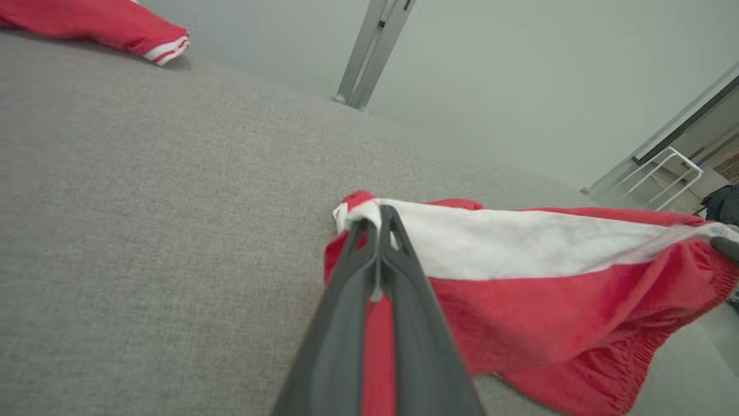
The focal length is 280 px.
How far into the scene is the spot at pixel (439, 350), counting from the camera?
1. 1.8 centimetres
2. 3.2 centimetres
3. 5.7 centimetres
3.
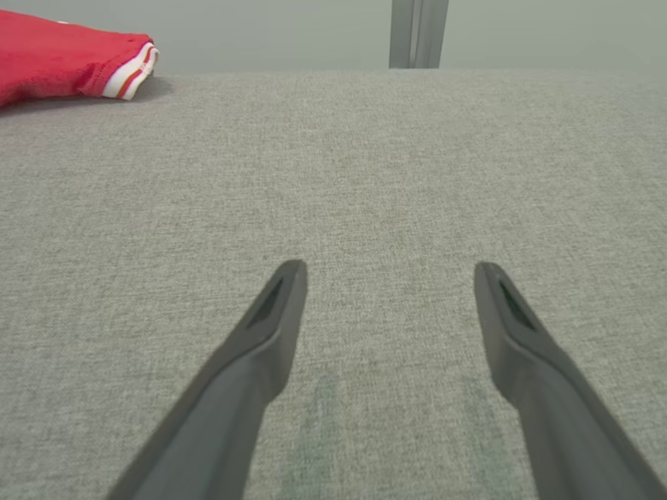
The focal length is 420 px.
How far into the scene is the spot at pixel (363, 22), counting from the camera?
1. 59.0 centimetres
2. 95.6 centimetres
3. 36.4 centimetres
1.
